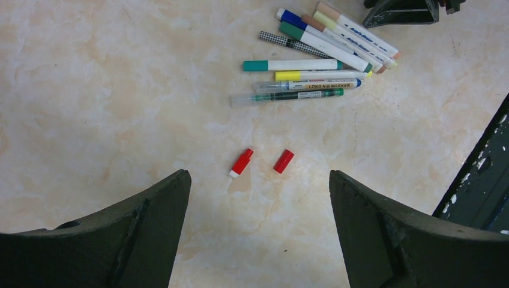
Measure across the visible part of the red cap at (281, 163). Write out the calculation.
Actual size: about 2.9 cm
Edges: (277, 171), (290, 151)
Size in the image = sqrt((290 - 277)^2 + (171 - 151)^2) = 24 px
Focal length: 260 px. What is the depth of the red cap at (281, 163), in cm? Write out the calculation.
Depth = focal length * actual size / size in the image = 260 * 2.9 / 24 = 31.4 cm
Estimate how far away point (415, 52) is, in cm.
33.6
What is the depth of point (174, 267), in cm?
33.2
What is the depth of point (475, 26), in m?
0.34
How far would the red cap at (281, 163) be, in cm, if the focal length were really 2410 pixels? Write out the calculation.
Depth = focal length * actual size / size in the image = 2410 * 2.9 / 24 = 291.2 cm
